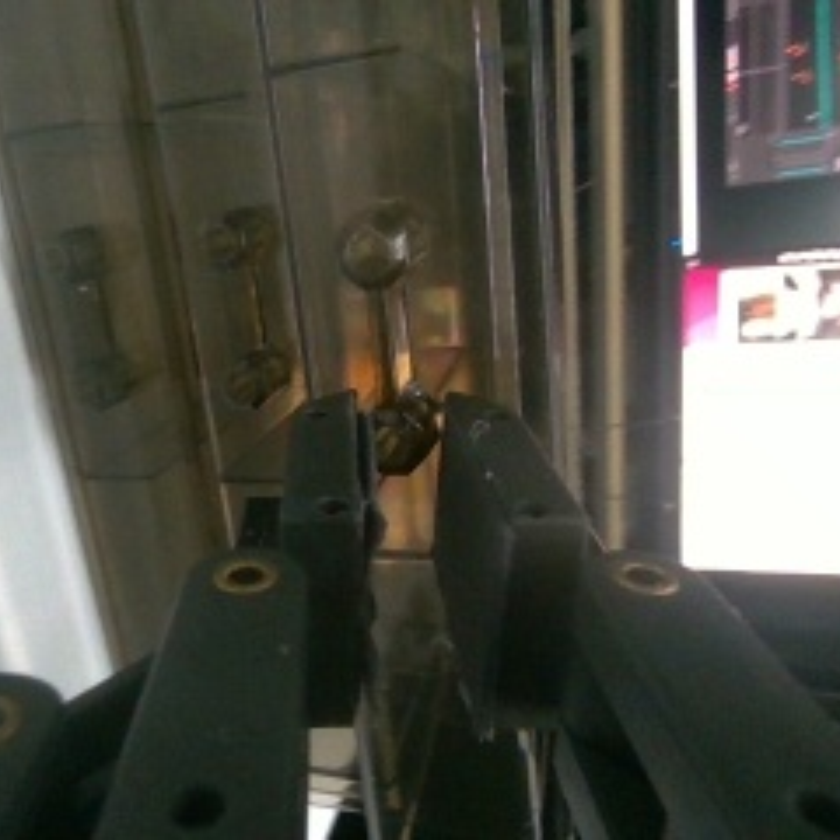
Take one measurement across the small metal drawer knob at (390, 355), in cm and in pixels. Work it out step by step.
Physical size ≈ 3.9 cm
Edge pixels: (382, 201), (397, 473)
Apparent size = √((397 - 382)² + (473 - 201)²) = 272 px
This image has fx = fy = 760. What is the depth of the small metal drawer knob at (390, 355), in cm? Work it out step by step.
Distance from the camera = focal length × physical size / apparent size = 760 × 3.9 / 272 = 10.9 cm
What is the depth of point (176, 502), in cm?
16.2
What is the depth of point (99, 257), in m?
0.148
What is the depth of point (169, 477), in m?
0.160
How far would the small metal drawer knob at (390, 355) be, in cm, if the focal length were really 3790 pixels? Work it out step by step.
Distance from the camera = focal length × physical size / apparent size = 3790 × 3.9 / 272 = 54.3 cm
